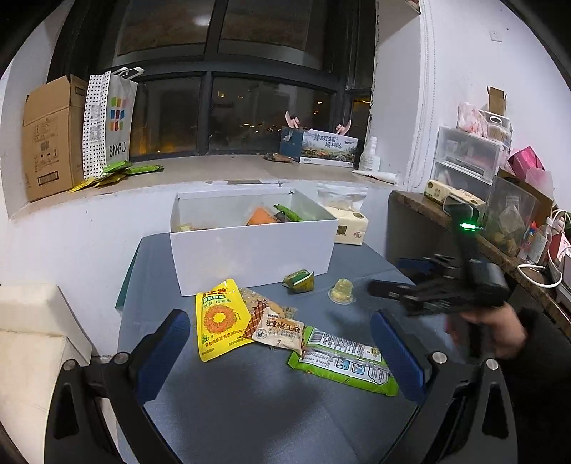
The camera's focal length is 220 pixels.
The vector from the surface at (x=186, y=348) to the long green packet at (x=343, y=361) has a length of 21 centimeters.
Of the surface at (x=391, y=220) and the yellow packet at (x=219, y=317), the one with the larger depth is the surface at (x=391, y=220).
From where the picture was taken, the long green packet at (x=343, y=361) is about 25 centimeters away.
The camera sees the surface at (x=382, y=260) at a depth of 51 centimeters.
